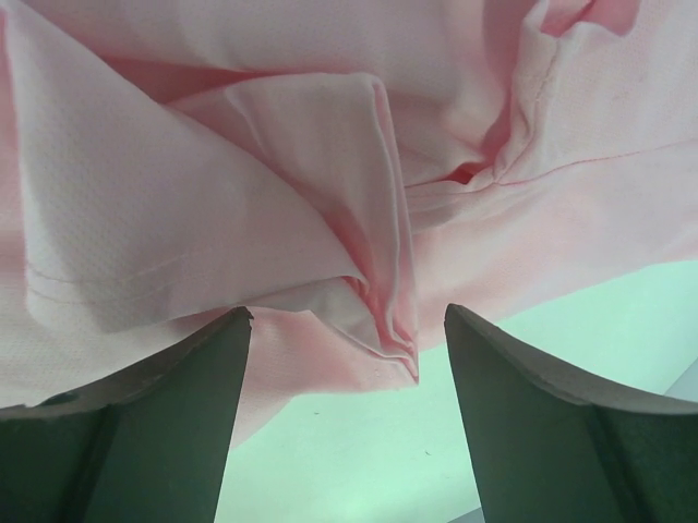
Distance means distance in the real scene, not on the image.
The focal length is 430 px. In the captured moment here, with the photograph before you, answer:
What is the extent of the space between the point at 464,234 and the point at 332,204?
0.238ft

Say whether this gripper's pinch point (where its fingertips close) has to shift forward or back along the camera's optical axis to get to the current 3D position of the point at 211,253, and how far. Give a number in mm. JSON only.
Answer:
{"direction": "back", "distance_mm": 36}

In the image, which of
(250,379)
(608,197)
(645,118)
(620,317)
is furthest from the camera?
(620,317)

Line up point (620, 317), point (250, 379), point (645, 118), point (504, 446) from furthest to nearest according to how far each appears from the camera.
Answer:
point (620, 317)
point (645, 118)
point (250, 379)
point (504, 446)

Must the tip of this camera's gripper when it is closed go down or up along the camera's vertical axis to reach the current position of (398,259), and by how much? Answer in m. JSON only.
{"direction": "up", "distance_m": 0.020}

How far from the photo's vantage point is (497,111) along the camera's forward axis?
13.8 centimetres

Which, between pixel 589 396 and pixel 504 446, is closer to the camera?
pixel 589 396

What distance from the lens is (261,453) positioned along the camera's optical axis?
26.1 centimetres

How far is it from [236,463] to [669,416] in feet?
0.846

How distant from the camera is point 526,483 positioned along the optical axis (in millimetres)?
83

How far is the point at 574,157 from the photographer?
172mm

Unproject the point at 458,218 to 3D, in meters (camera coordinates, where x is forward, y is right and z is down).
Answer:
(0.160, 0.041, -0.018)

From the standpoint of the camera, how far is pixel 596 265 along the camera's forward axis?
0.789 feet

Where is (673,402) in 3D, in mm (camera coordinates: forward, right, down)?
(66, 51, 21)

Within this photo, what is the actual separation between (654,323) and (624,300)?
0.084m

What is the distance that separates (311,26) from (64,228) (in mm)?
76

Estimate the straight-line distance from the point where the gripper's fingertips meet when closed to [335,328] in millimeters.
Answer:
7

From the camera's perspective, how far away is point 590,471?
6.1cm

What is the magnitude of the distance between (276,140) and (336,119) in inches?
0.68

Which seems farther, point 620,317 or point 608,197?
point 620,317

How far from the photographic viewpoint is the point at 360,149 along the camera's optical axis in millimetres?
118

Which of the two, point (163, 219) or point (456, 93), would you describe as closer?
point (163, 219)

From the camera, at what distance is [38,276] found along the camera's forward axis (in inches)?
3.75

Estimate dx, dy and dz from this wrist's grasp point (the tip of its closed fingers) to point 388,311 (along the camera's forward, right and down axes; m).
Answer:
(0.002, 0.015, -0.002)

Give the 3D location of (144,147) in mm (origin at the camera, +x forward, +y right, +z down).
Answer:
(94, -46, -27)

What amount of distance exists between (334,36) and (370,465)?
0.316 m

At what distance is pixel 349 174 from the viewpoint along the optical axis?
0.404ft
